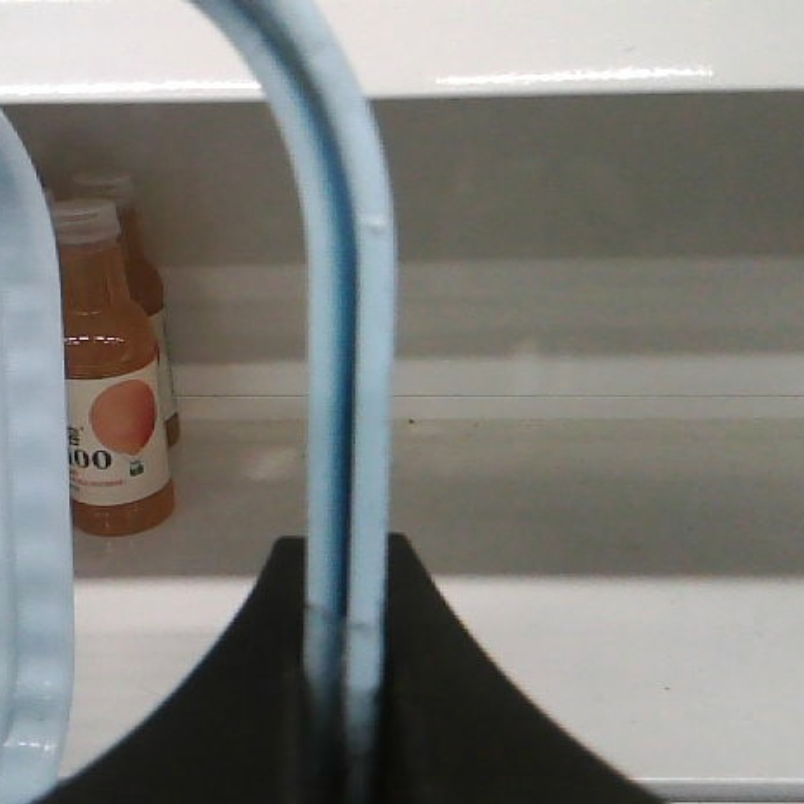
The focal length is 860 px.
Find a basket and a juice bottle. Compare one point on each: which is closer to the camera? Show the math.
Basket: pixel (30, 468), depth ≈ 23.8 cm
Juice bottle: pixel (110, 373), depth ≈ 51.3 cm
Depths: 23.8 < 51.3
Answer: basket
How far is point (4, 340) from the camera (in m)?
0.233
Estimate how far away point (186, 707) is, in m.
0.078
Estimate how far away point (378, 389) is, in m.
0.092
